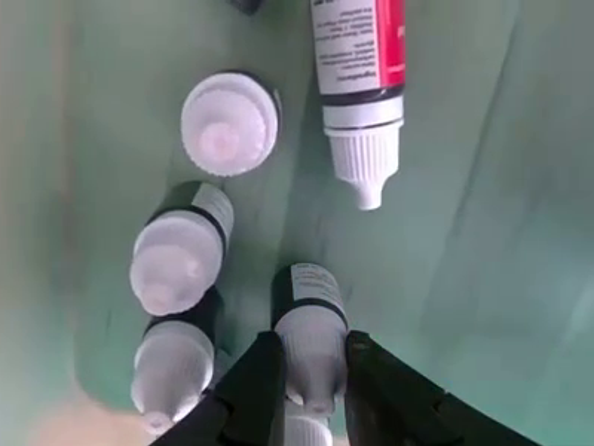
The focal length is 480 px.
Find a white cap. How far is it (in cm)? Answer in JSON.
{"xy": [230, 112], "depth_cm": 7.8}
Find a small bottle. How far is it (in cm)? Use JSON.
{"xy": [181, 243], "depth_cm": 9.1}
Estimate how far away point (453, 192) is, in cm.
12.4
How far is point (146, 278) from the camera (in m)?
0.089
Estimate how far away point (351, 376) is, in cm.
9.0
